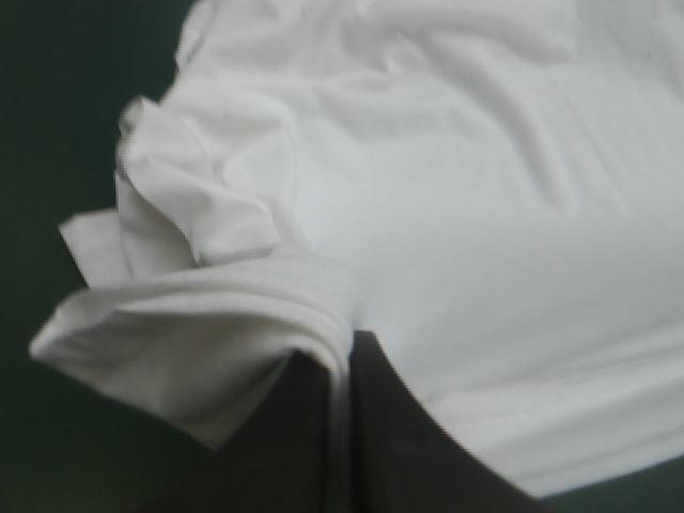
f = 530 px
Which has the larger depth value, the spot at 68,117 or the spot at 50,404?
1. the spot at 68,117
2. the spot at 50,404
1
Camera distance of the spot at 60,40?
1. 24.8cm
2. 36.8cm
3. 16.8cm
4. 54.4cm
2
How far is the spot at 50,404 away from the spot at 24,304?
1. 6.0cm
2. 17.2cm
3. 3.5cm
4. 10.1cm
1
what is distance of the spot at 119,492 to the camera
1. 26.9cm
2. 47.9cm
1
